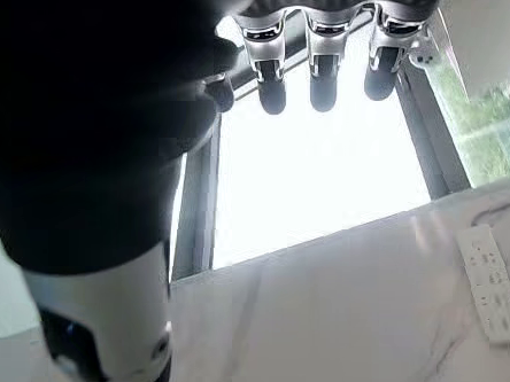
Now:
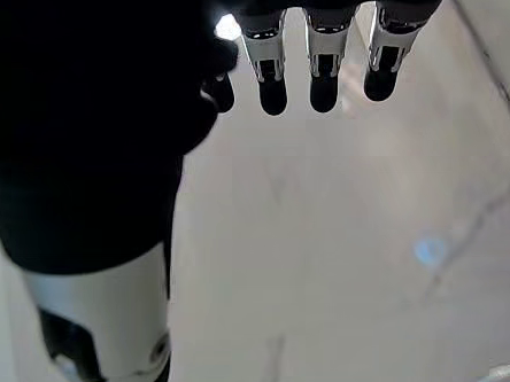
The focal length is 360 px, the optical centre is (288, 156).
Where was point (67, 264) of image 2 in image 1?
on the gripper
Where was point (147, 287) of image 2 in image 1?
on the gripper
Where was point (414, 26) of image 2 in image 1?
on the gripper
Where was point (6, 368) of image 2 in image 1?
out of view
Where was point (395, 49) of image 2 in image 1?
on the gripper
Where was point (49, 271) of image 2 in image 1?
on the gripper
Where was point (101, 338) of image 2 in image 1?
on the gripper
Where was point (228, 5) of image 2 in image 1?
on the gripper
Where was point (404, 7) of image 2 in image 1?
on the gripper
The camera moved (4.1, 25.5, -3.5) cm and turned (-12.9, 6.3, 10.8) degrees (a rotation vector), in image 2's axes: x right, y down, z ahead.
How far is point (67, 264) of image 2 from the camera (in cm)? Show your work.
In image 1: it moves with the camera, so can't triangulate
Depth by eye ≈ 5.3 cm
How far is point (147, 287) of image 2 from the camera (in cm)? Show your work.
In image 1: it moves with the camera, so can't triangulate
Depth by eye ≈ 6.1 cm
